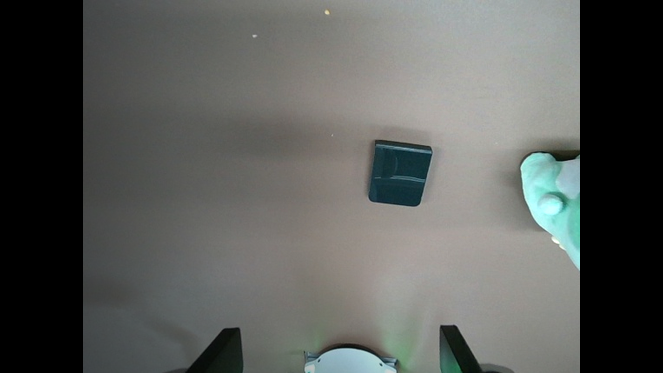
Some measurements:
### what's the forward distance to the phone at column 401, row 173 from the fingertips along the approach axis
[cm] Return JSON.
{"result_cm": 27.9}

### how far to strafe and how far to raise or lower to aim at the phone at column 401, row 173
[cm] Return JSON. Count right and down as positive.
{"right_cm": 6.3, "down_cm": -7.5}

